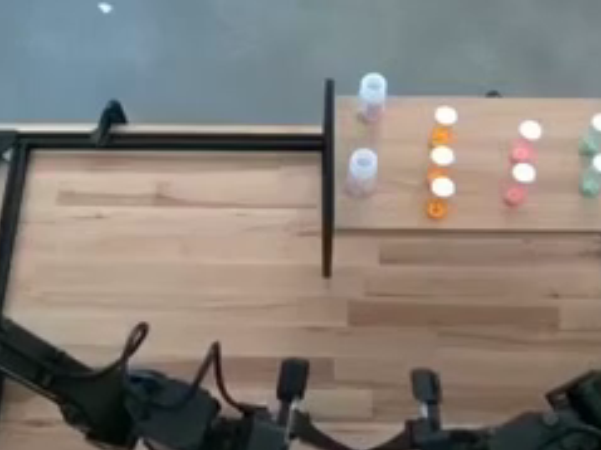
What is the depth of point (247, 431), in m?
0.731
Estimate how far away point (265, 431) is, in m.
0.708
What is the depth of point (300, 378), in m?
0.773
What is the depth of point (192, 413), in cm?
69.2
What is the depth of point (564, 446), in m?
0.649
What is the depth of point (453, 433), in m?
0.700
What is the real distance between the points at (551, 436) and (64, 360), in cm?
43.2
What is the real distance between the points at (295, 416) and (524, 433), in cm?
22.7
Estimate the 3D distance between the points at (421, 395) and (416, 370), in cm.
2.4
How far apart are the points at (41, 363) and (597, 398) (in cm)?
50.0
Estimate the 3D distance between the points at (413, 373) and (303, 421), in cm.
11.7
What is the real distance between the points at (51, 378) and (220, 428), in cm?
16.3
